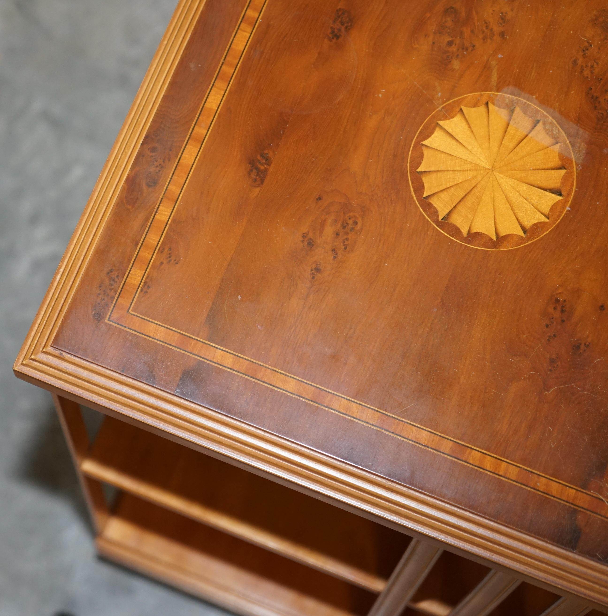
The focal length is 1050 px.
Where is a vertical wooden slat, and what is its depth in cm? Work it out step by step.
Position in the image: (79, 455)
Edges: (60, 396), (102, 529)
Span in pixels = sqrt((102 - 60)^2 + (529 - 396)^2) = 139 px
Physical span ≈ 10.5 cm
Distance from the camera = focal length * physical span / span in pixels = 1050 * 10.5 / 139 = 79.3 cm
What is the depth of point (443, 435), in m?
0.69
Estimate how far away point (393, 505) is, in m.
0.68
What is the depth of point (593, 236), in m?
0.74
